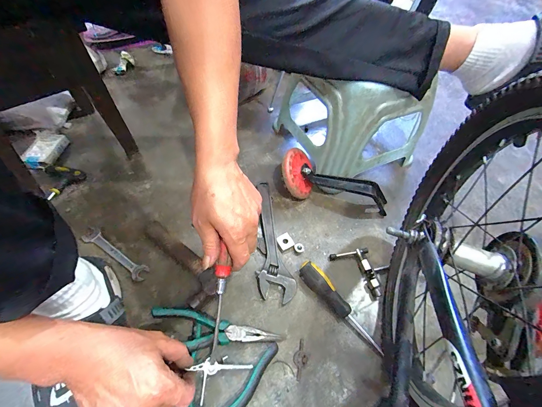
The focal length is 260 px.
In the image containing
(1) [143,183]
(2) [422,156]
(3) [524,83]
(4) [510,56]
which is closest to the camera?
(3) [524,83]

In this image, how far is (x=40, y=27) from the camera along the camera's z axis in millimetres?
337

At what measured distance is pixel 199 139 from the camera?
31.0 cm

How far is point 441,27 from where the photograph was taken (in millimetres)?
429

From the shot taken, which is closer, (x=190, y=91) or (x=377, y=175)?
(x=190, y=91)

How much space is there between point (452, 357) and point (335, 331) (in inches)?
10.14

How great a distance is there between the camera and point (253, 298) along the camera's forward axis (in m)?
0.426

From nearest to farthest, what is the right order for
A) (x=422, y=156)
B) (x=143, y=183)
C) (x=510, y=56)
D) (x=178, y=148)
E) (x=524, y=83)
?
(x=524, y=83)
(x=510, y=56)
(x=143, y=183)
(x=178, y=148)
(x=422, y=156)

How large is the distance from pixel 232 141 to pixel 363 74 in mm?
272

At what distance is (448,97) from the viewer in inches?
30.80

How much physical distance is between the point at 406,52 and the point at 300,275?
40.9cm

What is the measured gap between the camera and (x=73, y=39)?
14.64 inches

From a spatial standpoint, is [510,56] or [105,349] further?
[510,56]

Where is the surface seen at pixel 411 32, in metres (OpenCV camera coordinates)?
(0.230, -0.280, 0.428)

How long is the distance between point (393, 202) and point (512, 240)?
312 mm

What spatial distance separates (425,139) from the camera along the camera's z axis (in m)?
0.746

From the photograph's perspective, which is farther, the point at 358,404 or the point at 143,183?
the point at 143,183

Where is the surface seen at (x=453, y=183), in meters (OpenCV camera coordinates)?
(0.265, -0.028, 0.378)

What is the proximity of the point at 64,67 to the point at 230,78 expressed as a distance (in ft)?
0.867

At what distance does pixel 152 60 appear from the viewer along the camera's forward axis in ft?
3.104

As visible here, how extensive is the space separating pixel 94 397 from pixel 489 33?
29.39 inches

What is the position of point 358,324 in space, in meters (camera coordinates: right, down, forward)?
(0.137, 0.190, 0.409)

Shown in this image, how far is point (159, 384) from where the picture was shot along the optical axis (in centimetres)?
26.3
